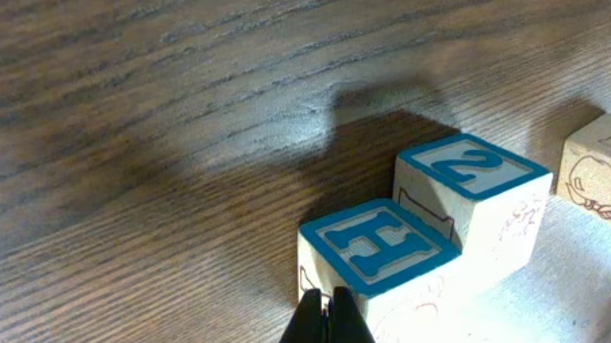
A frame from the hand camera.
Operator: Roughly how far is the spot at pixel (x=93, y=282) from the spot at pixel (x=42, y=139) in the actual scene? Roughly is fine.
Robot: 3 centimetres
Operator: Roughly how far is the spot at pixel (x=169, y=332) from the spot at pixel (x=131, y=249) in the actual scene? Roughly is fine.
Robot: 3 centimetres
Operator: Roughly how far is the spot at pixel (x=399, y=72) from the spot at pixel (x=431, y=288) in the actual scene? Roughly is fine.
Robot: 5 centimetres
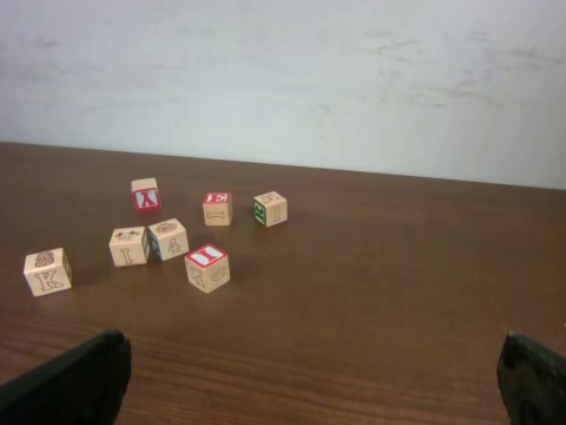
Operator: Roughly how far is the spot at pixel (x=6, y=44) from the spot at pixel (x=524, y=200) in the actual scene? Roughly is fine.
Robot: 85 centimetres
Operator: Roughly how far is the spot at pixel (x=10, y=211) from the spot at pixel (x=390, y=218) in the actual scene? Roughly is fine.
Robot: 49 centimetres
Operator: Roughly how far is the spot at pixel (x=216, y=96) from the spot at pixel (x=54, y=79) in the actual scene? Roughly is fine.
Robot: 28 centimetres
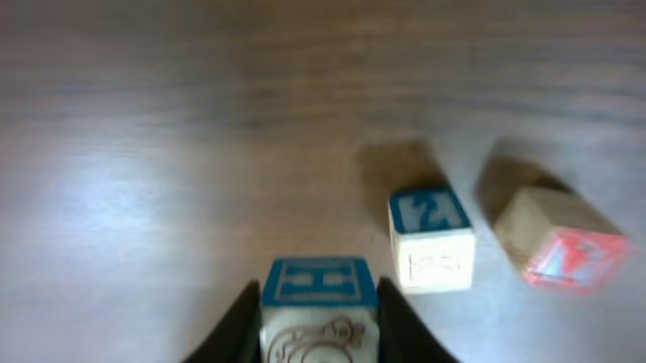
Operator: Roughly how far is the spot at pixel (x=296, y=25) from the spot at pixel (x=511, y=305) in the actual scene? Roughly is fine.
Robot: 19 centimetres
Operator: Roughly how far is the spot at pixel (x=71, y=209) from the spot at pixel (x=629, y=23) in the actual scene? Roughly is fine.
Robot: 25 centimetres
Operator: Roughly how far is the spot at pixel (x=485, y=56) from the spot at pixel (x=160, y=44) in the actual scene? Roughly is fine.
Robot: 12 centimetres
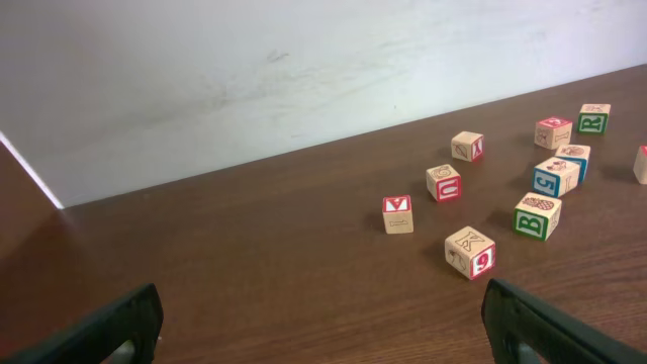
Operator: Roughly how far is the spot at pixel (x=471, y=71) from the spot at pixel (x=280, y=41) in the actual scene? Roughly is fine.
Robot: 34 centimetres
Operator: Roughly how far is the spot at pixel (x=139, y=162) from the spot at pixel (x=81, y=96) in the actual scene? Roughly is fine.
Robot: 15 centimetres
Operator: Roughly how far is the spot at pixel (x=553, y=243) from the spot at pixel (x=578, y=78) in the actual scene? Roughly is fine.
Robot: 47 centimetres
